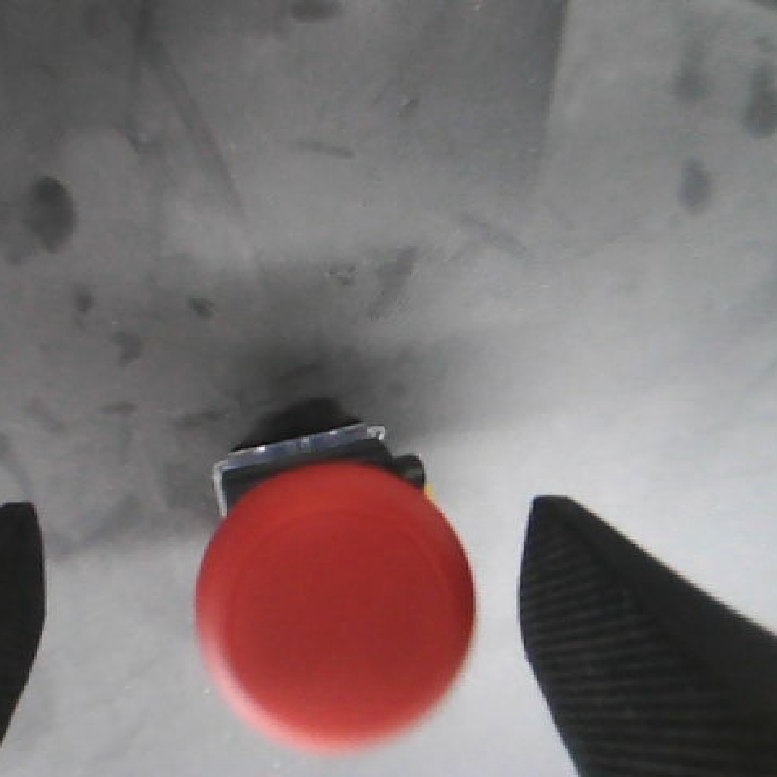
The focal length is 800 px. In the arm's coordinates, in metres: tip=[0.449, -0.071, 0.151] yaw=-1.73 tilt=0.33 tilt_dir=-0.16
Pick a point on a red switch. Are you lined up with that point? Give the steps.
Red switch: pixel (335, 594)
Spot straight below the gripper: (289, 554)
Error right in the picture ≈ 0.006 m
Error up in the picture ≈ -0.001 m
Picture right, in the arm's axes = (cos(yaw), sin(yaw)) = (cos(-1.73), sin(-1.73)) = (-0.159, -0.987)
Picture up, in the arm's axes = (-sin(yaw), cos(yaw)) = (0.987, -0.159)
Move = error right × picture right + error up × picture up = 0.006 × (-0.159, -0.987) + (-0.001) × (0.987, -0.159) = (-0.002, -0.006) m
Goal = tip + move = (0.449, -0.071) + (-0.002, -0.006) = (0.447, -0.077) m
Length of the move = √((-0.002)² + (-0.006)²) = 0.006 m
Lined up (within 0.02 m)? 0.006 < 0.02, so yes
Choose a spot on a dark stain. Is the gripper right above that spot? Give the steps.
Dark stain: pixel (764, 112)
Spot straight below the gripper: (289, 554)
Error right in the picture ≈ 0.111 m
Error up in the picture ≈ 0.085 m
Picture right, in the arm's axes = (cos(yaw), sin(yaw)) = (cos(-1.73), sin(-1.73)) = (-0.159, -0.987)
Picture up, in the arm's axes = (-sin(yaw), cos(yaw)) = (0.987, -0.159)
Move = error right × picture right + error up × picture up = 0.111 × (-0.159, -0.987) + 0.085 × (0.987, -0.159) = (0.066, -0.123) m
Goal = tip + move = (0.449, -0.071) + (0.066, -0.123) = (0.515, -0.194) m
Length of the move = √(0.066² + (-0.123)²) = 0.140 m
Lined up (within 0.02 m)? 0.140 ≥ 0.02, so no
